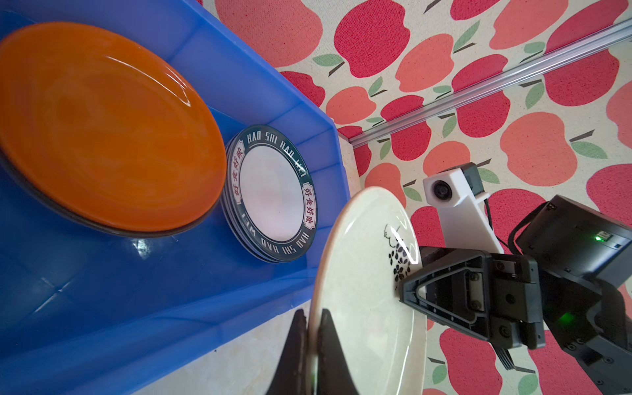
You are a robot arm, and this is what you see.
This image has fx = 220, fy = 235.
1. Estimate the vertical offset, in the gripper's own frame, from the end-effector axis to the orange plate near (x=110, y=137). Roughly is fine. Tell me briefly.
Move 0.05m up.
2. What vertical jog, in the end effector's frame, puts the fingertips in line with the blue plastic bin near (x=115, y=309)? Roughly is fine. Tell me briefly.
Shift 0.06m down.
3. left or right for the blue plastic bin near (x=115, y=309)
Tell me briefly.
Easy: left.
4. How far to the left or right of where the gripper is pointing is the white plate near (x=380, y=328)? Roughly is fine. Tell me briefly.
About 0.05m to the right.
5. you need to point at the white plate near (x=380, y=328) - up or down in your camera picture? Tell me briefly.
Go down.
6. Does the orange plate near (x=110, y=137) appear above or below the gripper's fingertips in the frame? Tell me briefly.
In the frame, the orange plate near (x=110, y=137) is above the gripper's fingertips.
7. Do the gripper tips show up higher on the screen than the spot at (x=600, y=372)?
Yes.
